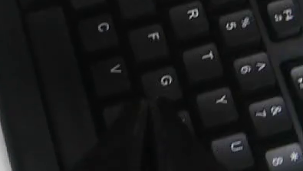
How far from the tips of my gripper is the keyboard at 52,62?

5.8 centimeters

